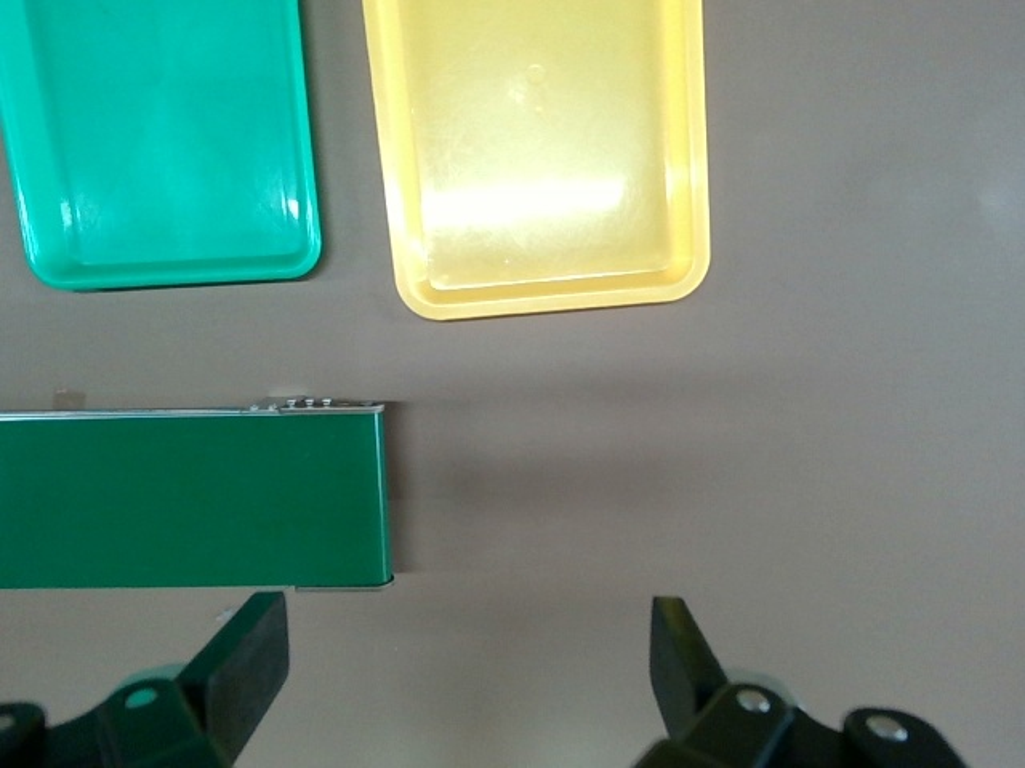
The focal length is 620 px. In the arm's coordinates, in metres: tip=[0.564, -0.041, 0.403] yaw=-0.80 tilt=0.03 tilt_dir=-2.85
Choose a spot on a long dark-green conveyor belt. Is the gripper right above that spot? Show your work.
Long dark-green conveyor belt: pixel (194, 498)
Where the gripper would land: (505, 389)
Error right in the picture ≈ -0.259 m
Error up in the picture ≈ -0.079 m
Picture right, in the arm's axes = (cos(yaw), sin(yaw)) = (cos(-0.80), sin(-0.80)) = (0.697, -0.717)
Picture up, in the arm's axes = (-sin(yaw), cos(yaw)) = (0.717, 0.697)
Move = error right · picture right + error up · picture up = -0.259 · (0.697, -0.717) + (-0.079) · (0.717, 0.697) = (-0.237, 0.131) m
Goal = tip + move = (0.564, -0.041) + (-0.237, 0.131) = (0.327, 0.090) m
Length of the move = √((-0.237)² + 0.131²) = 0.271 m
Lined up (within 0.02 m)? 0.271 ≥ 0.02, so no
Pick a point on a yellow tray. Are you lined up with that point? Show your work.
Yellow tray: pixel (537, 152)
Where the gripper would land: (505, 389)
Error right in the picture ≈ 0.030 m
Error up in the picture ≈ 0.204 m
Picture right, in the arm's axes = (cos(yaw), sin(yaw)) = (cos(-0.80), sin(-0.80)) = (0.697, -0.717)
Picture up, in the arm's axes = (-sin(yaw), cos(yaw)) = (0.717, 0.697)
Move = error right · picture right + error up · picture up = 0.030 · (0.697, -0.717) + 0.204 · (0.717, 0.697) = (0.167, 0.121) m
Goal = tip + move = (0.564, -0.041) + (0.167, 0.121) = (0.731, 0.080) m
Length of the move = √(0.167² + 0.121²) = 0.206 m
Lined up (within 0.02 m)? 0.206 ≥ 0.02, so no
